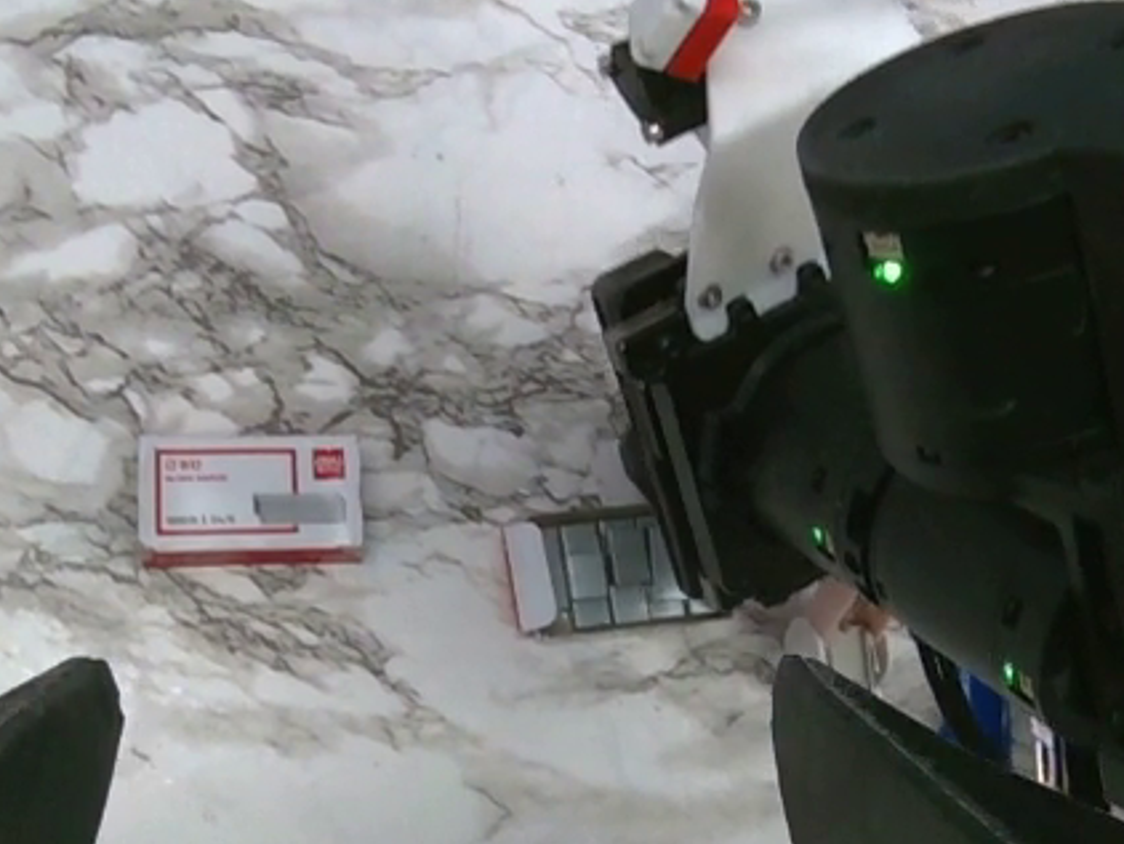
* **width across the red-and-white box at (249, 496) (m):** 0.039
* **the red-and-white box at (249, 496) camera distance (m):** 0.356
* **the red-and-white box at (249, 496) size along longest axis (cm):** 6.6
